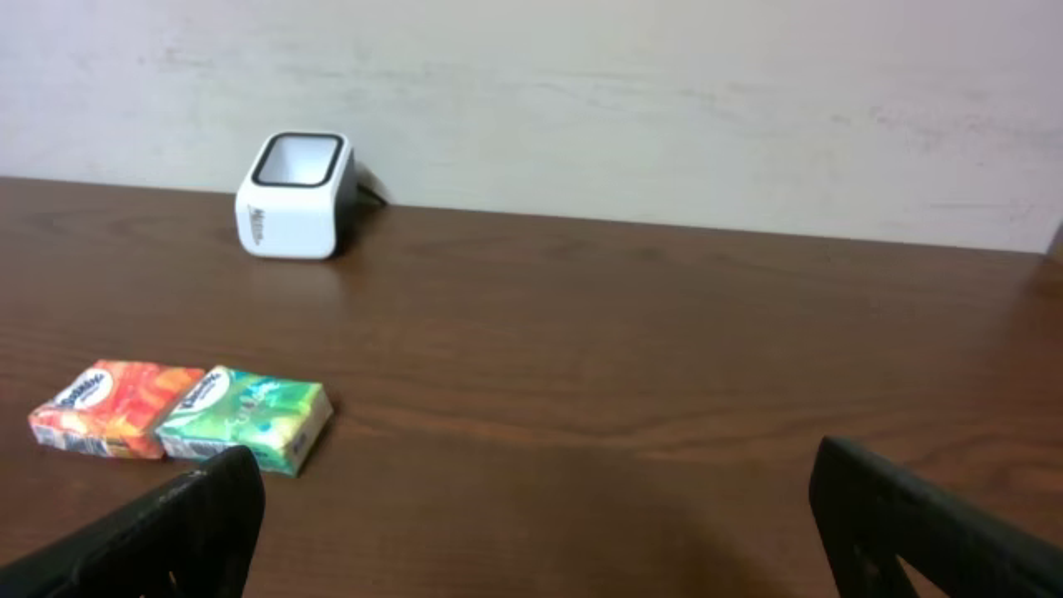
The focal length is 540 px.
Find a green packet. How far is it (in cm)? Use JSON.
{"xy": [259, 412], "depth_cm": 28.6}
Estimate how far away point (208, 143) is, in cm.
58.2
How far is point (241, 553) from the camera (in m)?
0.086
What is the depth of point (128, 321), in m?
0.404
